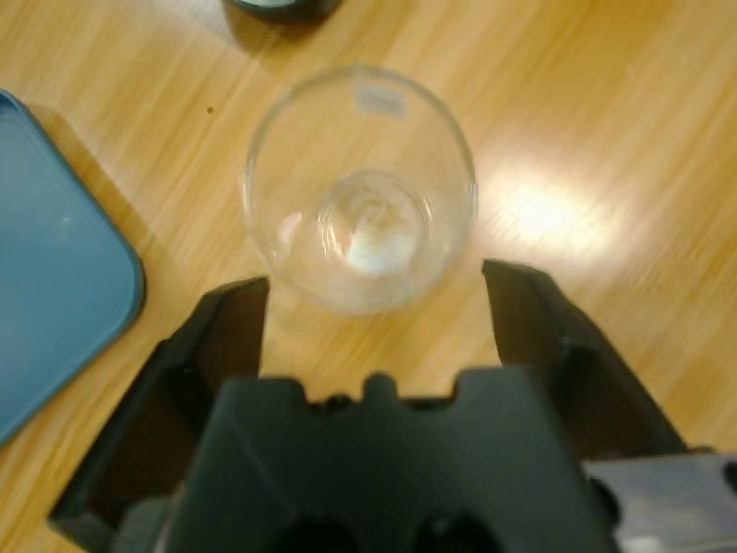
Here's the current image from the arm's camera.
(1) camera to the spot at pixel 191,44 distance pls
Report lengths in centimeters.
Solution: 18.7cm
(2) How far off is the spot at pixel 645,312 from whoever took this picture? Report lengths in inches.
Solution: 7.0in
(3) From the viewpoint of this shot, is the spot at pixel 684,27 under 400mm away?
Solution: yep
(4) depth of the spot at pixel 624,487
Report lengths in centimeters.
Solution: 4.6cm
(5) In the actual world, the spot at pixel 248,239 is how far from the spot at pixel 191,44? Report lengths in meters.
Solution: 0.112m
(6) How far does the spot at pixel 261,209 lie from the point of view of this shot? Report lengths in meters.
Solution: 0.189m
